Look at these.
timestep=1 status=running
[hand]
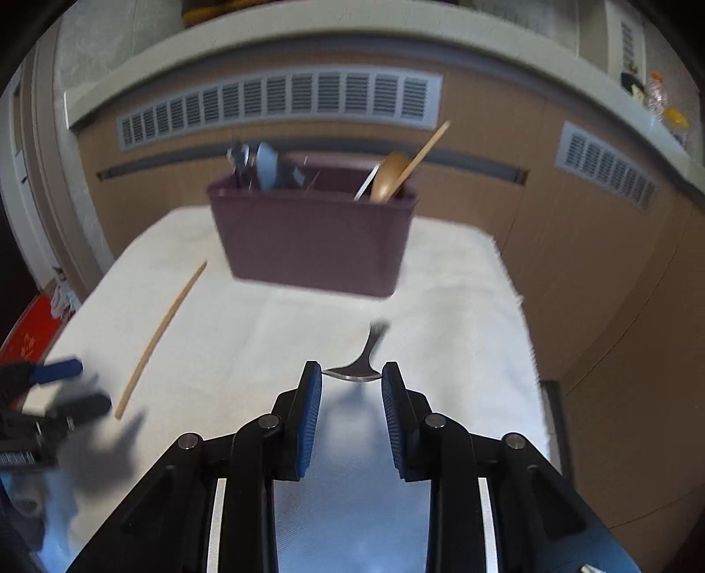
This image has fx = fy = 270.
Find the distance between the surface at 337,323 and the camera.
approx. 236 mm

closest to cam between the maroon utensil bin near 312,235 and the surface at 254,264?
the maroon utensil bin near 312,235

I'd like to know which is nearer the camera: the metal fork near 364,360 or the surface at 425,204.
the metal fork near 364,360

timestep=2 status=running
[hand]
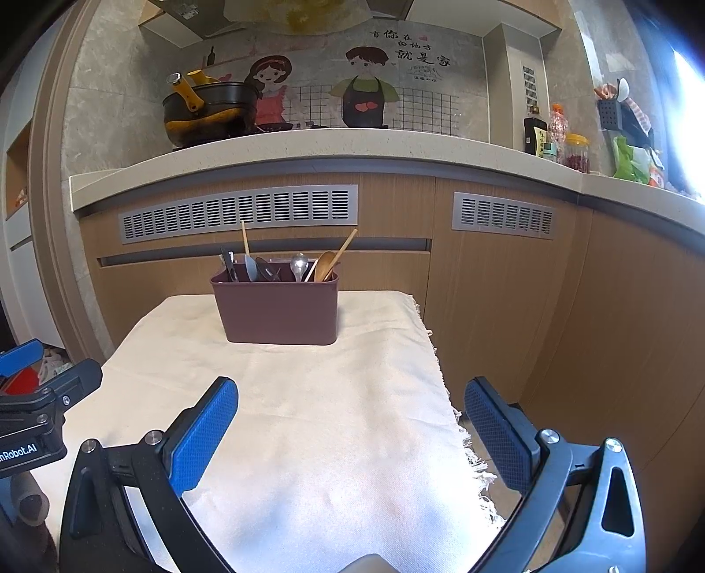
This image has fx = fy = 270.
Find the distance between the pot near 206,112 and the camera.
approx. 515 mm

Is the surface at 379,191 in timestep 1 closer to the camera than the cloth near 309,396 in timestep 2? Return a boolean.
true

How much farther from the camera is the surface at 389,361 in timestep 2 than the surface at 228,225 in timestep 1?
122 mm

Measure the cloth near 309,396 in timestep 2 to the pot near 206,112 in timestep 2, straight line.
approx. 723 mm

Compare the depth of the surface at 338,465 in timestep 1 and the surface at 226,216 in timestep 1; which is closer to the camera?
the surface at 338,465 in timestep 1

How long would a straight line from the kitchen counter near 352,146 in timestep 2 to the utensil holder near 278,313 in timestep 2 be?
approx. 311 mm

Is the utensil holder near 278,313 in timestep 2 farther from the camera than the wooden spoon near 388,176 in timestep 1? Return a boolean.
true

